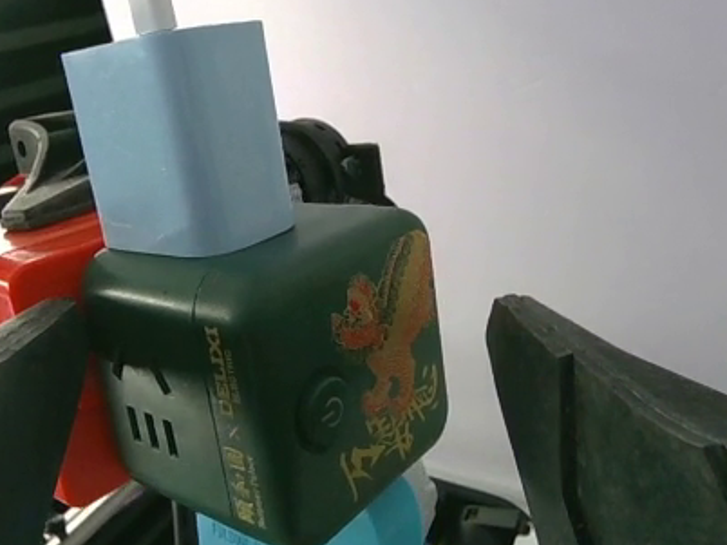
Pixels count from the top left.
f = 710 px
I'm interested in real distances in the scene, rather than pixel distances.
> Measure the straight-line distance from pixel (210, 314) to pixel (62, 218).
About 8.7 centimeters.
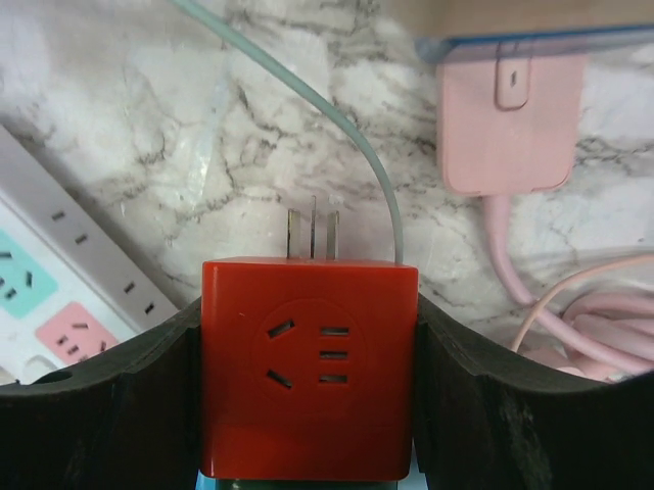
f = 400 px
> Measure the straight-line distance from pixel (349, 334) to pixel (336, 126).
About 9.6 centimeters.
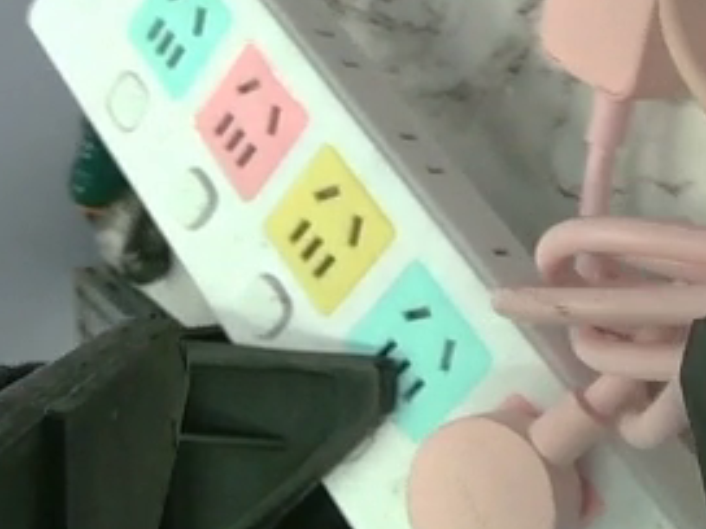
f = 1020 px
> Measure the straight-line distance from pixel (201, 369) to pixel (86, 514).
About 17.7 centimeters.
